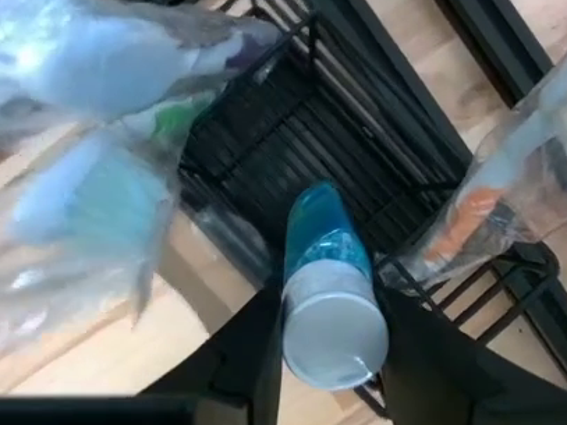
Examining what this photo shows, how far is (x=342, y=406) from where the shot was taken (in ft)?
0.79

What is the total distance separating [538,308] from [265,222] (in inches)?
5.77

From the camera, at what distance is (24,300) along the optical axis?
0.25 meters

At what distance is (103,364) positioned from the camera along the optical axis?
0.25m

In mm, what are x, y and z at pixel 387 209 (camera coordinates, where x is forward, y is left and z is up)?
(237, -55, 1)

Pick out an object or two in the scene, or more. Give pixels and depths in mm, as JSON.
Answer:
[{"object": "white cap", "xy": [332, 342], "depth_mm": 91}, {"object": "blue bottle", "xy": [321, 255], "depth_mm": 110}, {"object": "station", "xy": [301, 130], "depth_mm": 238}]

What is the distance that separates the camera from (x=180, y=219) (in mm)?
243

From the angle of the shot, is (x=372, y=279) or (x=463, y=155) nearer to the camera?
(x=372, y=279)

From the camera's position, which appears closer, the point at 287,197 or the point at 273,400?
the point at 273,400

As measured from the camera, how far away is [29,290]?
0.25 metres

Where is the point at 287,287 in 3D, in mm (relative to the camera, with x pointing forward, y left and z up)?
(103, -1, -17)

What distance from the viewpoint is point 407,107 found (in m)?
0.22

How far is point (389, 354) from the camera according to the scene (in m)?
0.09

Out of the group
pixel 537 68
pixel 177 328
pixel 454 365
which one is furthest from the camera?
pixel 177 328

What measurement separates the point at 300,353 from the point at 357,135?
0.16 metres

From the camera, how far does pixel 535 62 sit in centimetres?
21.6

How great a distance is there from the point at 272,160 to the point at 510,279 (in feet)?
0.45
